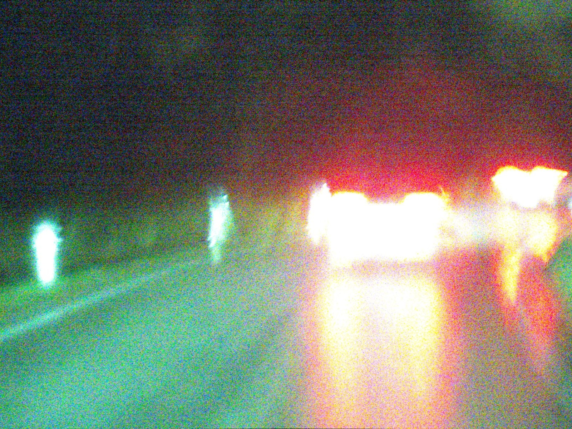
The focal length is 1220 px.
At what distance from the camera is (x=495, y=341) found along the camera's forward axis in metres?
11.2

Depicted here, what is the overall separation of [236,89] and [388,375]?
33.2 metres

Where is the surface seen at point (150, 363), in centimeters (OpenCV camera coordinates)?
(-106, 116, 962)

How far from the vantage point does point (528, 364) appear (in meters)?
10.0

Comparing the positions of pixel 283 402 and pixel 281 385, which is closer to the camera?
pixel 283 402

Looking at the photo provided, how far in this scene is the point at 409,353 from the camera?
1050 cm

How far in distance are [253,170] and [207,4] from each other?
230 inches

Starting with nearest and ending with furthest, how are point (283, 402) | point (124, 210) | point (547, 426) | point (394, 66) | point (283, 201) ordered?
1. point (547, 426)
2. point (283, 402)
3. point (124, 210)
4. point (283, 201)
5. point (394, 66)

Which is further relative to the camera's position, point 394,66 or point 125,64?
point 394,66

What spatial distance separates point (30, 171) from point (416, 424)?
19.8 m

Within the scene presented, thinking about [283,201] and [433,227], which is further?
[283,201]

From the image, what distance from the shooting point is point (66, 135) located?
1068 inches

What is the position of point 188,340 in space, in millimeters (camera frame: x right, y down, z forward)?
(-898, 1155, 11281)

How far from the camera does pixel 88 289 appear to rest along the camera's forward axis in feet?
51.9

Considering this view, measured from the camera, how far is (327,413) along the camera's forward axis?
798 cm

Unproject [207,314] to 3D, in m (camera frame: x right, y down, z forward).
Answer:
(-0.83, 1.05, 12.96)

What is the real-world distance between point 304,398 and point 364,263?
1004cm

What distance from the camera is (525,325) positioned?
1251 cm

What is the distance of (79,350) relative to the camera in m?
10.5

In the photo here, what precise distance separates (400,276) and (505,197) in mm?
24156

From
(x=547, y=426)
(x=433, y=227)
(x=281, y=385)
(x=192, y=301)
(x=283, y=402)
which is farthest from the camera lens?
(x=433, y=227)

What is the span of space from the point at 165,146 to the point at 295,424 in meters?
25.8

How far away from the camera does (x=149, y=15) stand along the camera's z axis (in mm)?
28999
